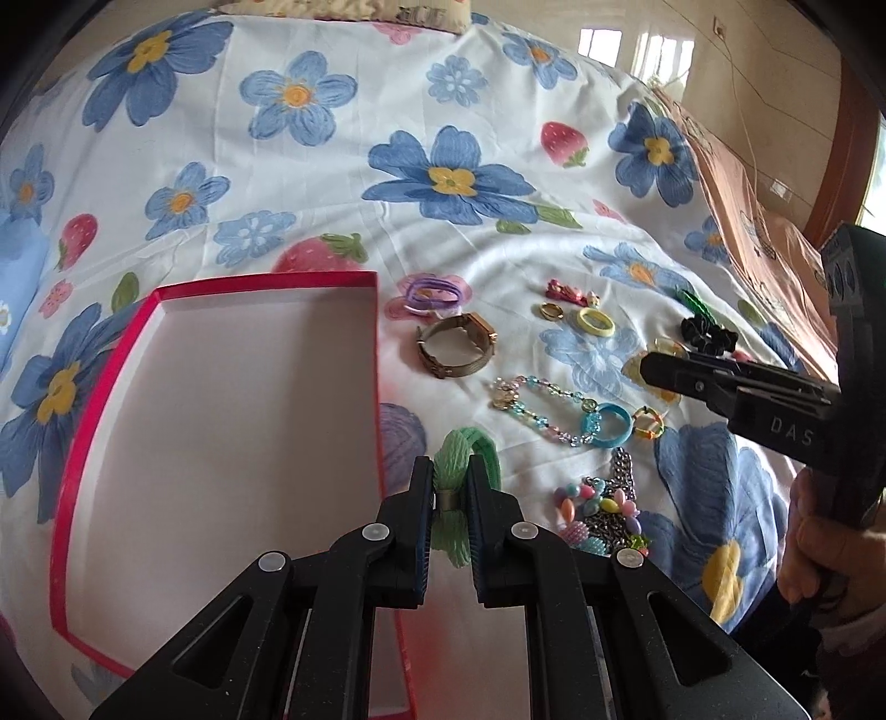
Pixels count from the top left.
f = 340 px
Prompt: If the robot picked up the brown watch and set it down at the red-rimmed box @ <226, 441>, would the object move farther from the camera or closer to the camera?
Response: closer

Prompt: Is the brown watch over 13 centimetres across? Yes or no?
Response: no

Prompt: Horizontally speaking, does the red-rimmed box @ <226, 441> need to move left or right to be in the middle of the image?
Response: right

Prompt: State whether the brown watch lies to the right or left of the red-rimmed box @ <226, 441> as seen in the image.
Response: right

